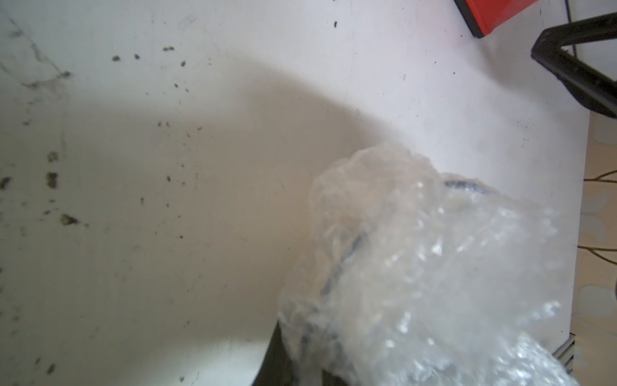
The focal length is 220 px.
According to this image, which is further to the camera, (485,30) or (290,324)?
(485,30)

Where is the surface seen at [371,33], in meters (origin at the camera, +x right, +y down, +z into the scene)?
(0.040, -0.092, 0.134)

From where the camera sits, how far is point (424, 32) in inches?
6.35

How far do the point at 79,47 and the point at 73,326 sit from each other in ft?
0.297

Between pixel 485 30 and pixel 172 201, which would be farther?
pixel 485 30

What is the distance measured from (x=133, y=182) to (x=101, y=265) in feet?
0.099

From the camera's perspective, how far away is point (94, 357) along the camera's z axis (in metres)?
0.079

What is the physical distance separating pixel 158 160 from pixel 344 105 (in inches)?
3.82

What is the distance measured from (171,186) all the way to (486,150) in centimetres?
27.5

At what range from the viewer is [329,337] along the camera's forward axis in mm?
70

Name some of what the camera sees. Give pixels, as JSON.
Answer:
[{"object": "fragile clear bowl", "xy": [460, 185]}]

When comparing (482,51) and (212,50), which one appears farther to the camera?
(482,51)

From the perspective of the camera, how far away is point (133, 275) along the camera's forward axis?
0.083 meters

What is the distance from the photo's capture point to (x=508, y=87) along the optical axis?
238mm

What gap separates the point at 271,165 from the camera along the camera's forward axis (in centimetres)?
10.7

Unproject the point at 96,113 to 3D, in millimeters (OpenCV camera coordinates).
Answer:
(-74, -26, 76)

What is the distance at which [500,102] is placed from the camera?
230 mm

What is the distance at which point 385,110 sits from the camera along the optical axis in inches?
5.65
